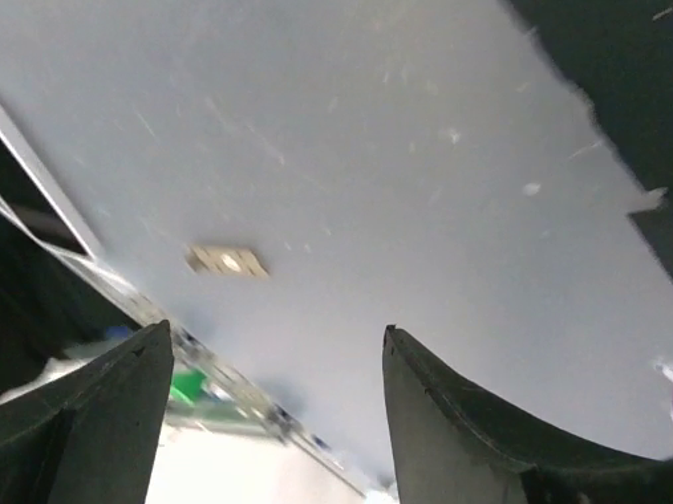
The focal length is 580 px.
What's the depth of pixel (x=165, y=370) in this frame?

137 mm

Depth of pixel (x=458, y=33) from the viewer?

174 mm

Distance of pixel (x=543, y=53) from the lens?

167 mm

